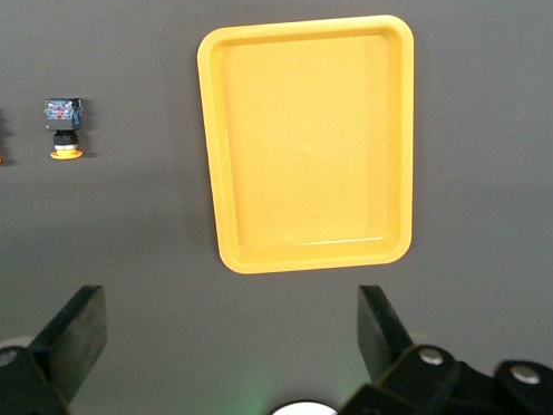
> Can I get the width of the yellow tray?
(A) 39.1 centimetres
(B) 26.6 centimetres
(B) 26.6 centimetres
> depth from camera for the yellow tray
(A) 27.6 centimetres
(B) 122.5 centimetres
(C) 58.1 centimetres
(C) 58.1 centimetres
